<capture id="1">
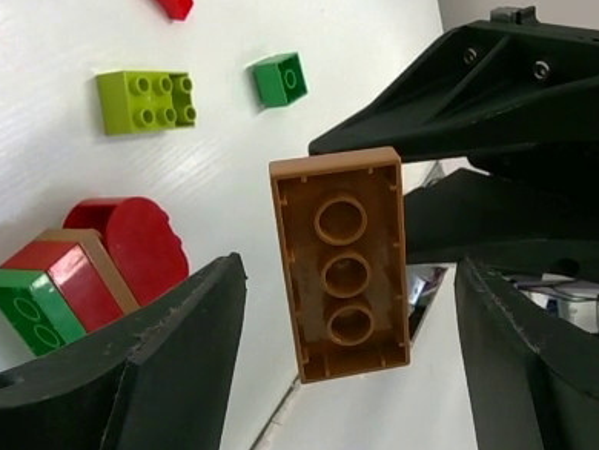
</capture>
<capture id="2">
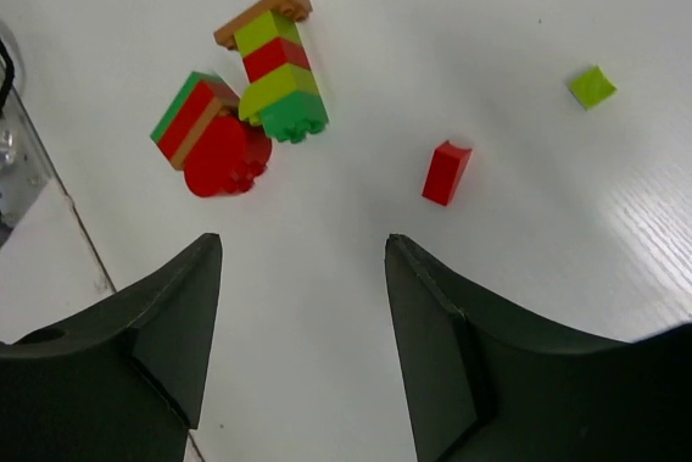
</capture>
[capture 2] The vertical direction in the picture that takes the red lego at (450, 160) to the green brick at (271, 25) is up.
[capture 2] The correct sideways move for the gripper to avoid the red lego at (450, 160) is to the left.
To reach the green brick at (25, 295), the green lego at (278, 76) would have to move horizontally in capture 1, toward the left.
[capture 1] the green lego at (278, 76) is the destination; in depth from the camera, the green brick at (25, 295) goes farther
